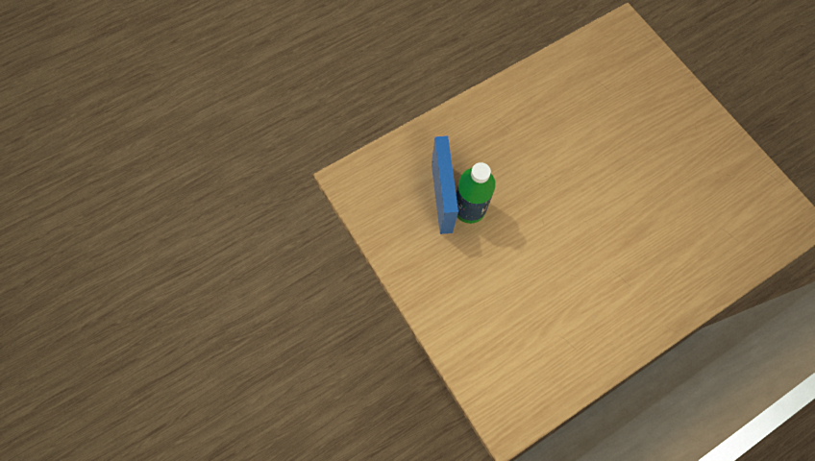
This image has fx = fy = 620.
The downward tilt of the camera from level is 70°.
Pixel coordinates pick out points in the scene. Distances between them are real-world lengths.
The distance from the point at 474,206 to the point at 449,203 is 5 cm.
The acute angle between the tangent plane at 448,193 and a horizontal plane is 0°.
